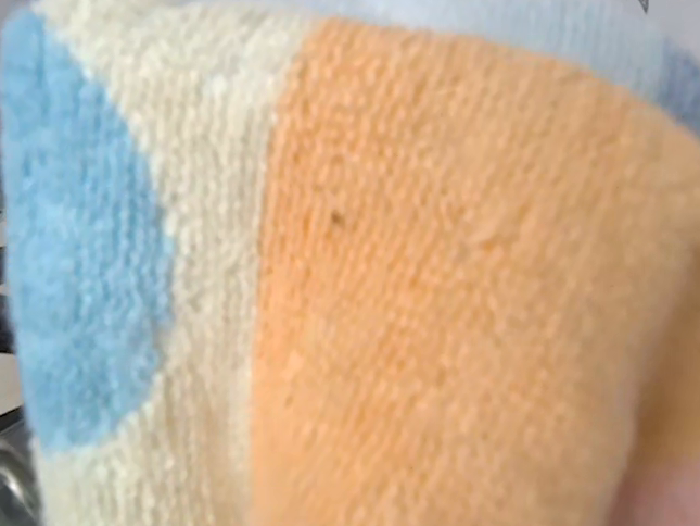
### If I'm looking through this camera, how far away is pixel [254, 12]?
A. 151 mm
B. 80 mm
B

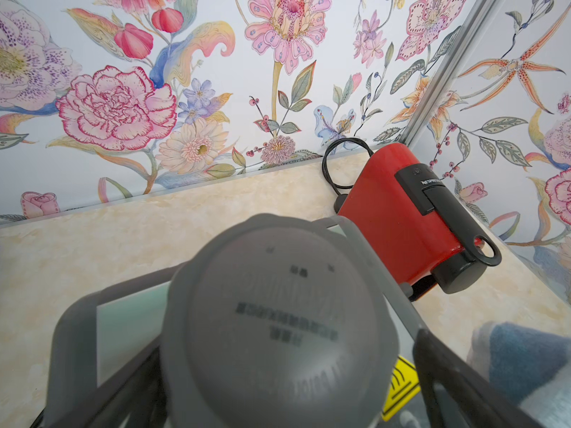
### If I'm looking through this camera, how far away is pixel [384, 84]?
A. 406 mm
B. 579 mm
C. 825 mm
B

